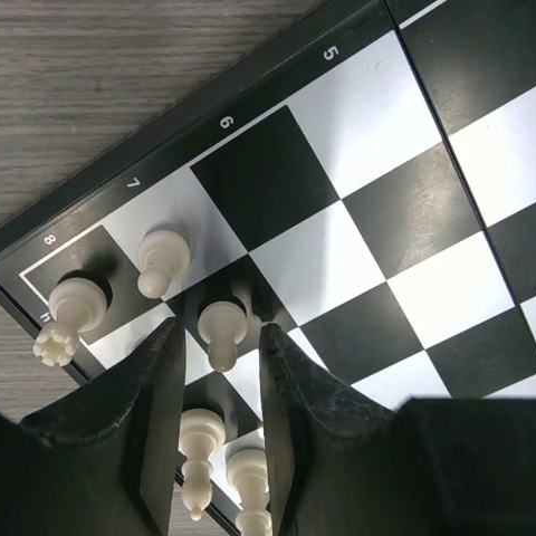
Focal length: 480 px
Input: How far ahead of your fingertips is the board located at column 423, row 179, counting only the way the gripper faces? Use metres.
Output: 0.026 metres
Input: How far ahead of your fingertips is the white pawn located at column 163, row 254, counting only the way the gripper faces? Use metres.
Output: 0.010 metres
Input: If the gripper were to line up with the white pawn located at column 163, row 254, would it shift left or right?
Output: left
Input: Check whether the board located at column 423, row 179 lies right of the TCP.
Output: yes
